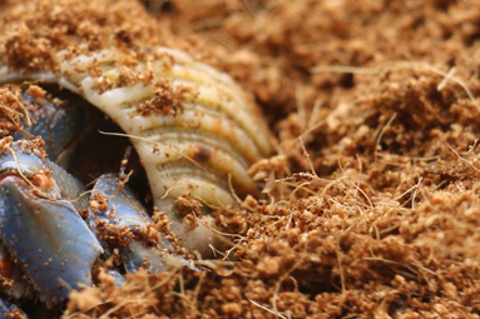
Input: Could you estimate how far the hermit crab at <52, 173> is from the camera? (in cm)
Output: I'd estimate 19.4 cm.
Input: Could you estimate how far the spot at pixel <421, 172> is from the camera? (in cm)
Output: I'd estimate 19.6 cm.
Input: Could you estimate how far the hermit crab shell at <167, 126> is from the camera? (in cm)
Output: I'd estimate 20.1 cm.
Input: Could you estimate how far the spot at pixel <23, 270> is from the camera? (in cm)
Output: I'd estimate 18.5 cm.
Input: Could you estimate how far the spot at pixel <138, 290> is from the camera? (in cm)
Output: I'd estimate 18.3 cm.
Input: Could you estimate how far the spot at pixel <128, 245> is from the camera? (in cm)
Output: I'd estimate 19.0 cm.
